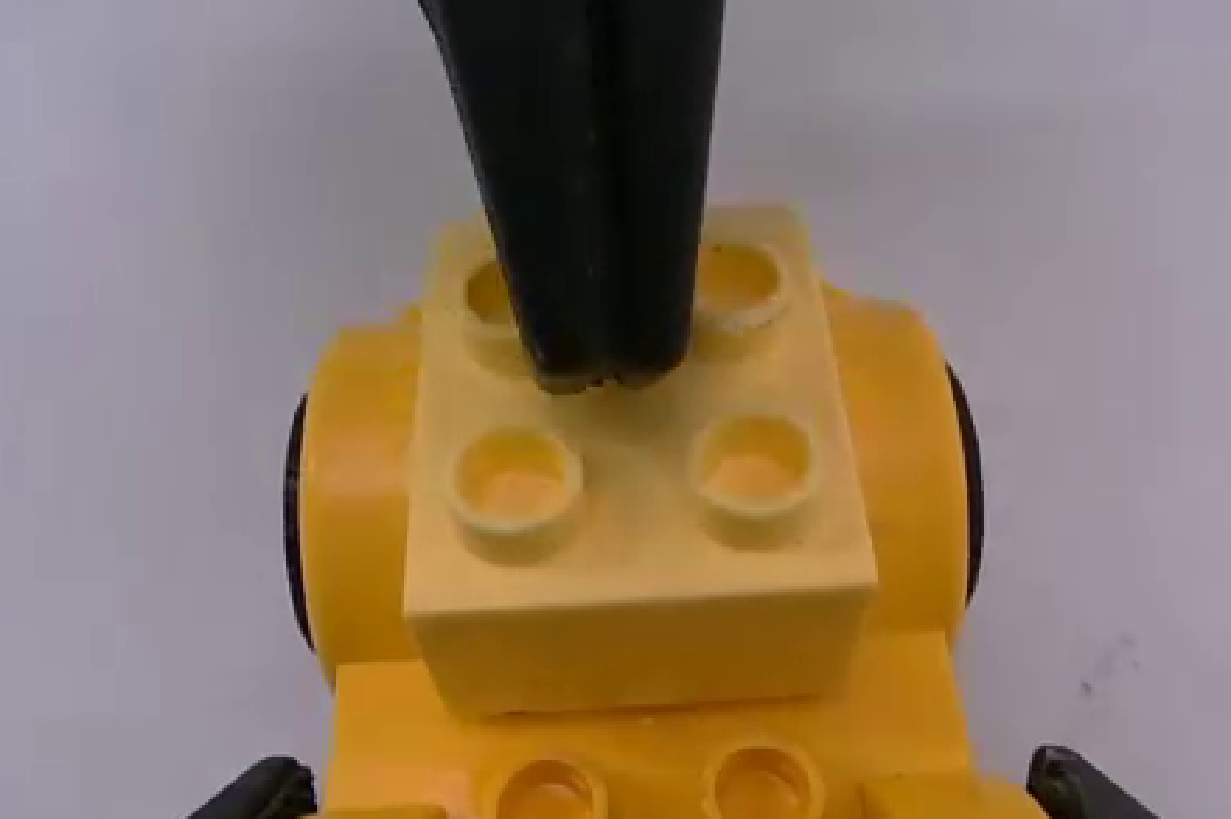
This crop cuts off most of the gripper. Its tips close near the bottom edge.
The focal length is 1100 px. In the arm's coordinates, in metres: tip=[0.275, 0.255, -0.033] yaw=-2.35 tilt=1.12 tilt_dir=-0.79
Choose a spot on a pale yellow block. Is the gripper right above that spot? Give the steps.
Pale yellow block: at (640, 539)
Spot straight below the gripper: (664, 817)
Gap right in the picture ≈ -0.002 m
Gap up in the picture ≈ 0.008 m
Picture right, in the arm's axes = (cos(yaw), sin(yaw)) = (cos(-2.35), sin(-2.35)) = (-0.703, -0.711)
Picture up, in the arm's axes = (-sin(yaw), cos(yaw)) = (0.711, -0.703)
Move = gap right × picture right + gap up × picture up = -0.002 × (-0.703, -0.711) + 0.008 × (0.711, -0.703) = (0.007, -0.004) m
New position = tip + move = (0.275, 0.255) + (0.007, -0.004) = (0.282, 0.251) m
Distance to move = √(0.007² + (-0.004)²) = 0.008 m
Lined up (within 0.02 m)? 0.008 < 0.02, so yes
